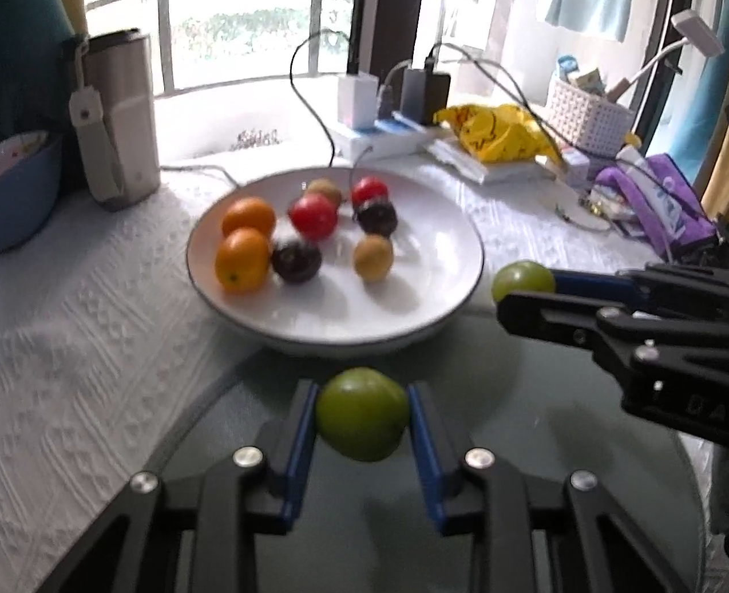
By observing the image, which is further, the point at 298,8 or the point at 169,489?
the point at 298,8

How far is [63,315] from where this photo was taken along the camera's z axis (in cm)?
16.8

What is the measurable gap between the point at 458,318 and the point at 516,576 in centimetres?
16.5

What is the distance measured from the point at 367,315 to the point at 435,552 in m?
0.12

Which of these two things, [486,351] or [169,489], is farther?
[486,351]

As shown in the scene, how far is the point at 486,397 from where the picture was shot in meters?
0.17

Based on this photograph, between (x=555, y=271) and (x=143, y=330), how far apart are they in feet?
0.72

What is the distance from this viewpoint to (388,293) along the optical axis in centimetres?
20.1

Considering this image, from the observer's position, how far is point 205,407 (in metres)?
0.15

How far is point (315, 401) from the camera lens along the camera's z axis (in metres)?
0.11

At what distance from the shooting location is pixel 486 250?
0.25 meters

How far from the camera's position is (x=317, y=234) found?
219mm

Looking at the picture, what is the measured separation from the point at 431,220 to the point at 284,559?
220 mm

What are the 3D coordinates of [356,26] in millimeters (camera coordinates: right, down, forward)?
(-10, -360, 365)

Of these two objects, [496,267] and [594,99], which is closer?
[496,267]

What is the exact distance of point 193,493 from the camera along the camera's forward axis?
2.68 inches

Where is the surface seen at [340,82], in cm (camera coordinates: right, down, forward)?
(-2.4, -22.6, 32.1)

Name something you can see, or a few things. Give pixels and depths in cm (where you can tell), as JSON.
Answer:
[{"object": "green fruit", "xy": [363, 422], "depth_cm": 9.9}, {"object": "dark round glass", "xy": [512, 428]}, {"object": "steel tumbler", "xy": [120, 119], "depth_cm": 20.2}, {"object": "white basket", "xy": [589, 116], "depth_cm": 32.3}, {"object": "blue bowl", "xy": [0, 199]}]
